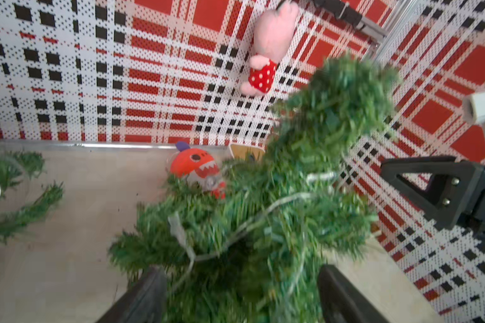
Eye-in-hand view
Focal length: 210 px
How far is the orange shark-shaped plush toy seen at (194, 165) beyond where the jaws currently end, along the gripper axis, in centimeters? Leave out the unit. 33.5
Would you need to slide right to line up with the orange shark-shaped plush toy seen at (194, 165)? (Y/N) N
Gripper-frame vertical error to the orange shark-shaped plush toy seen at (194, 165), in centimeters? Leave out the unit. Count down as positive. 13.4
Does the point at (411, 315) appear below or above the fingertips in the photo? below
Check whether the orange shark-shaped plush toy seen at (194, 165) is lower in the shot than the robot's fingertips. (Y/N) N
